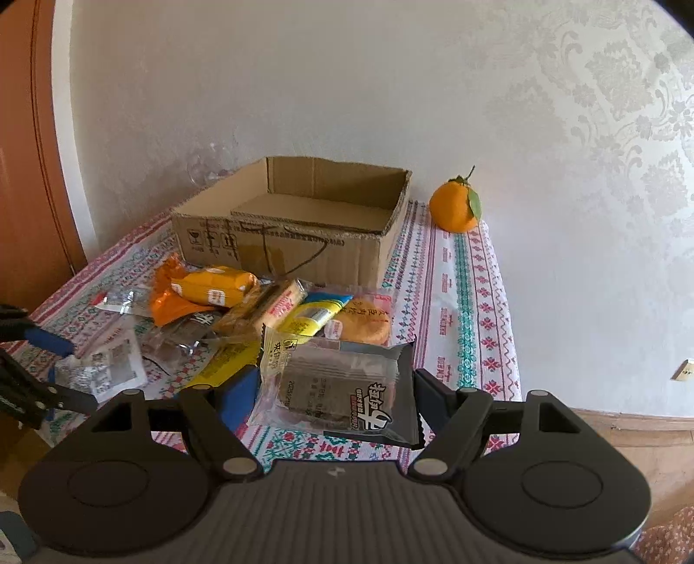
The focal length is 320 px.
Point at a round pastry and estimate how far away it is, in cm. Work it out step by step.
Position in the image: (365, 324)
Edges: (333, 317), (390, 324)
Apparent size = √((390 − 333)² + (324 − 317)²) = 57 px
True size ≈ 5.0 cm
Distance from the camera = focal length × true size / apparent size = 320 × 5.0 / 57 = 28.1 cm
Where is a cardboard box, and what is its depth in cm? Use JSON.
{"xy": [316, 220], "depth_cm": 44.7}
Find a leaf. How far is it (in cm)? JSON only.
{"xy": [473, 198], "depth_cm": 43.8}
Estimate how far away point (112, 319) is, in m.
0.292
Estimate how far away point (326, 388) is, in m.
0.129
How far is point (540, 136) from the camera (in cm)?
41.3
